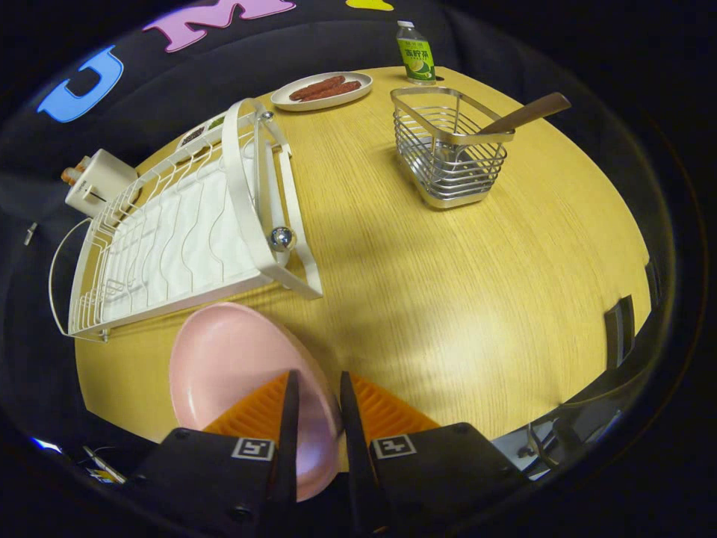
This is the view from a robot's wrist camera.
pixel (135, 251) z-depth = 27.2 cm.
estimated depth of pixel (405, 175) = 24.4 cm.
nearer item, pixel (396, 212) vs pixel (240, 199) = Pixel (240, 199).
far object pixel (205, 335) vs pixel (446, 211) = Pixel (446, 211).
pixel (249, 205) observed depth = 11.6 cm.
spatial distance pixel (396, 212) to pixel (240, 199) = 15.1 cm.
